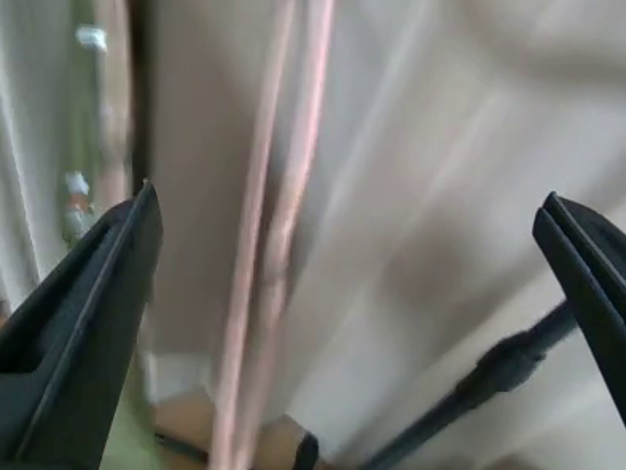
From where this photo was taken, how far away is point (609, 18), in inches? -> Maybe 15.7 inches.
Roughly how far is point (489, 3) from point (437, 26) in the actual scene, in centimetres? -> I'd say 4.7 centimetres.
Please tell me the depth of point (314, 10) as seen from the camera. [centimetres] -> Somewhere near 43.6 centimetres.
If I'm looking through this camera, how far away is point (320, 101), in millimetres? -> It's 519 millimetres away.
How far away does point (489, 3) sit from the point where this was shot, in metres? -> Close to 0.426 metres.
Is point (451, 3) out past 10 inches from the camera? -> Yes.
